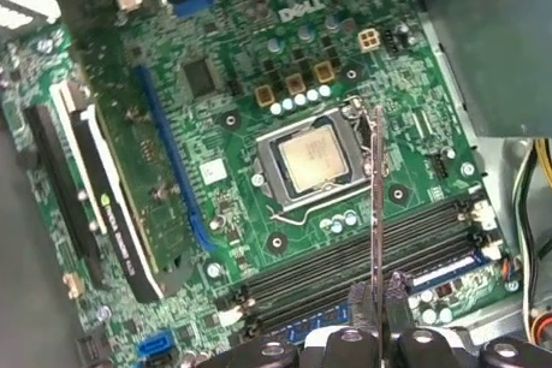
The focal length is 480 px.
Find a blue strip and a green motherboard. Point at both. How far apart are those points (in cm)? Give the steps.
Blue strip: at (142, 73), depth ~ 26.8 cm
Green motherboard: at (203, 129), depth ~ 27.6 cm
Offset in the image plane ~ 4.5 cm
Depth offset = 27.6 - 26.8 = 0.8 cm
Total distance = sqrt(offset in the image plane**2 + depth offset**2) = sqrt(4.5**2 + 0.8**2) = 4.6 cm
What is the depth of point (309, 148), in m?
0.271
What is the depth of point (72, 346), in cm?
25.8
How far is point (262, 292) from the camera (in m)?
0.267
